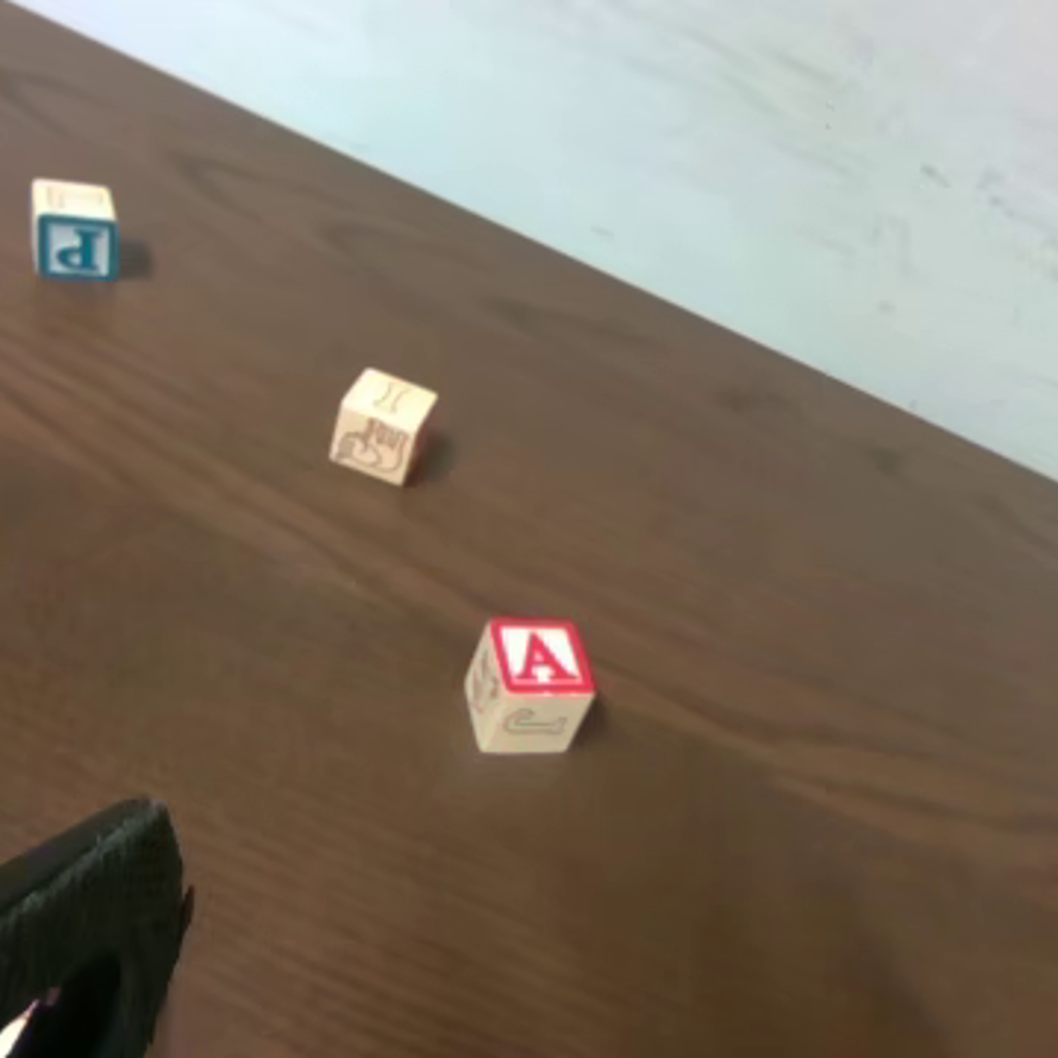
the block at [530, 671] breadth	4 centimetres
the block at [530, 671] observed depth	29 centimetres
